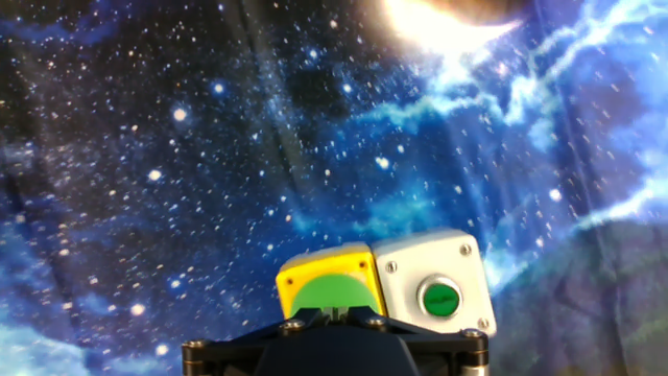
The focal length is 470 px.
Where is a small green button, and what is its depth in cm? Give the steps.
Position in the image: (442, 297)
Edges: (424, 300), (459, 300)
Apparent size = 459 - 424 = 35 px
Physical size ≈ 2.3 cm
Depth = focal length × physical size / apparent size = 470 × 2.3 / 35 = 30.9 cm
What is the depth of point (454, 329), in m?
0.322
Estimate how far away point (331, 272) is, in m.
0.329
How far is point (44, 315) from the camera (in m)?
0.394
